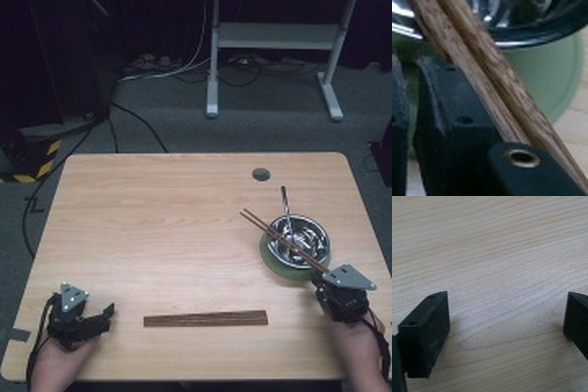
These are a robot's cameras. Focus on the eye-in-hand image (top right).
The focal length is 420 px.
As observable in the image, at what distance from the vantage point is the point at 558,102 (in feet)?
0.606

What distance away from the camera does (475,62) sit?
0.104 m

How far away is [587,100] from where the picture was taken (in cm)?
19.9

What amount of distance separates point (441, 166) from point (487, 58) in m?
0.032

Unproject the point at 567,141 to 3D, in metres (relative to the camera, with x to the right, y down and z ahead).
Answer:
(0.029, 0.017, 0.182)

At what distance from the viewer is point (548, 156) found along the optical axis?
78 mm

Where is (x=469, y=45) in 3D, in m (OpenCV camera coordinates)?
(-0.005, -0.013, 0.104)

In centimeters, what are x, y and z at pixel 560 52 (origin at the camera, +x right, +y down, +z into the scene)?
(3.0, -2.1, 20.2)

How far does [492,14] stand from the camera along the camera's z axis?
0.183 meters

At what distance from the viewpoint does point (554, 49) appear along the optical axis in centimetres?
20.2

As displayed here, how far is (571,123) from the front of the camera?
7.39 inches

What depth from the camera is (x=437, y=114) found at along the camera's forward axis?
0.084 metres

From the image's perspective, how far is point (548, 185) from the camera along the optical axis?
7.0 cm
